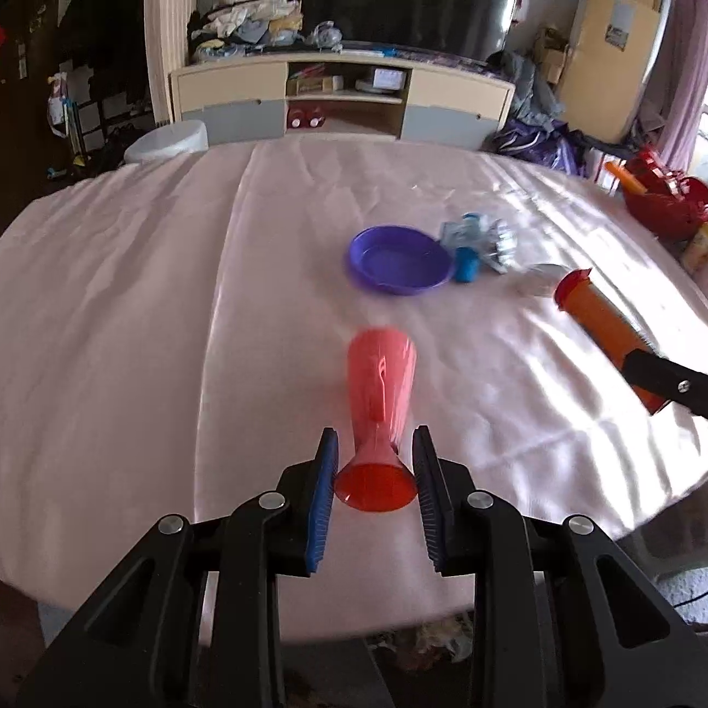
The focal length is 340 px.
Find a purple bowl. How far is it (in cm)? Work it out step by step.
Pixel: (396, 260)
Edge pixels: (348, 249), (452, 270)
Apparent size = √((452 − 348)² + (270 − 249)²) = 106 px
Physical size ≈ 7.9 cm
Distance from the camera = focal length × physical size / apparent size = 340 × 7.9 / 106 = 25.3 cm
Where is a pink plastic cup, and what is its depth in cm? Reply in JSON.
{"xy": [375, 480], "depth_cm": 10.3}
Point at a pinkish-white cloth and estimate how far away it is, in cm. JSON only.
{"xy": [144, 352], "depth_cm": 17.7}
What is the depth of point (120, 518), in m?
0.119
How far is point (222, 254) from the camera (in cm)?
23.7
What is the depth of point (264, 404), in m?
0.172
